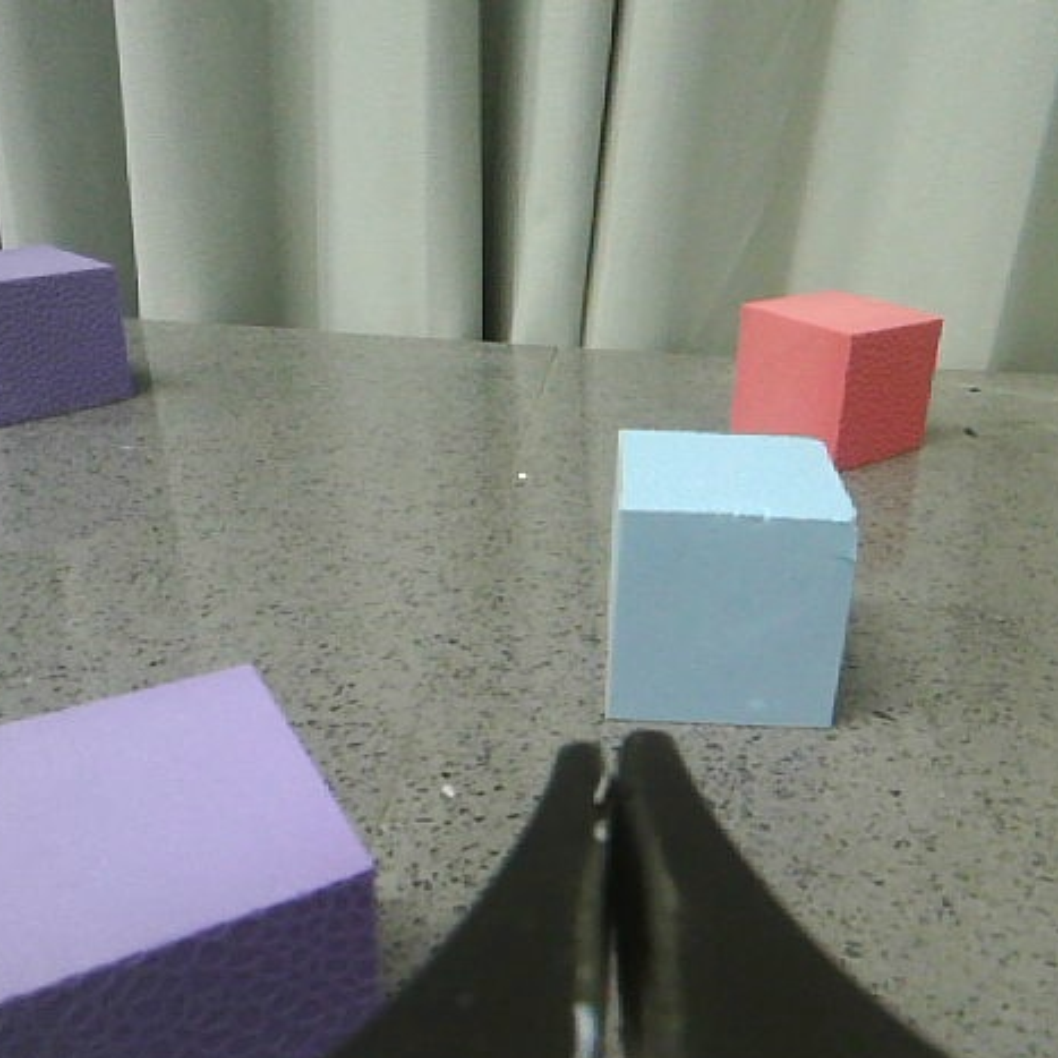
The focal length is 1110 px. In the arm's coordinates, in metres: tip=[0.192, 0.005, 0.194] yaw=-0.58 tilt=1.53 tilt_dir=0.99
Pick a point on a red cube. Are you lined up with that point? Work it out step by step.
Red cube: pixel (832, 368)
Spot straight below the gripper: below the image
Offset right in the image ≈ 0.083 m
Offset up in the image ≈ 0.345 m
Image right, in the arm's axes = (cos(yaw), sin(yaw)) = (cos(-0.58), sin(-0.58)) = (0.836, -0.548)
Image up, in the arm's axes = (-sin(yaw), cos(yaw)) = (0.548, 0.836)
Move = offset right × image right + offset up × image up = 0.083 × (0.836, -0.548) + 0.345 × (0.548, 0.836) = (0.258, 0.243) m
Goal = tip + move = (0.192, 0.005) + (0.258, 0.243) = (0.450, 0.248) m
Distance to move = √(0.258² + 0.243²) = 0.354 m
Lined up (within 0.02 m)? 0.354 ≥ 0.02, so no
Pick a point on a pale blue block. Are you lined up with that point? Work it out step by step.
Pale blue block: pixel (737, 526)
Spot straight below the gripper: below the image
Offset right in the image ≈ 0.026 m
Offset up in the image ≈ 0.153 m
Image right, in the arm's axes = (cos(yaw), sin(yaw)) = (cos(-0.58), sin(-0.58)) = (0.836, -0.548)
Image up, in the arm's axes = (-sin(yaw), cos(yaw)) = (0.548, 0.836)
Move = offset right × image right + offset up × image up = 0.026 × (0.836, -0.548) + 0.153 × (0.548, 0.836) = (0.106, 0.114) m
Goal = tip + move = (0.192, 0.005) + (0.106, 0.114) = (0.298, 0.119) m
Distance to move = √(0.106² + 0.114²) = 0.156 m
Lined up (within 0.02 m)? 0.156 ≥ 0.02, so no
